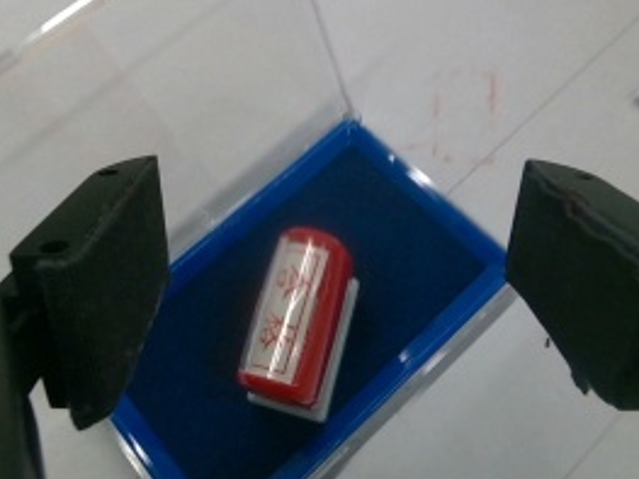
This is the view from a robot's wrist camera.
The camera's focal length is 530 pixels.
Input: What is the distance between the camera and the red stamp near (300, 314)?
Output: about 0.125 m
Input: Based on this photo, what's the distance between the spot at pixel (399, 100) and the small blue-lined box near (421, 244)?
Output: about 0.071 m
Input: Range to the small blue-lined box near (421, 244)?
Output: about 0.182 m
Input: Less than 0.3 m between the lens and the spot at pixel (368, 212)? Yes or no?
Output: yes
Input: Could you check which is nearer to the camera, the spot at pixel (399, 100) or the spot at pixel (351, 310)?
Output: the spot at pixel (351, 310)
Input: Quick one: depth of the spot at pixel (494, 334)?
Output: about 0.184 m
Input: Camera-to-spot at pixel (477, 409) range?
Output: about 0.175 m
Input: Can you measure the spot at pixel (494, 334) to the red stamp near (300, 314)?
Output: about 0.089 m
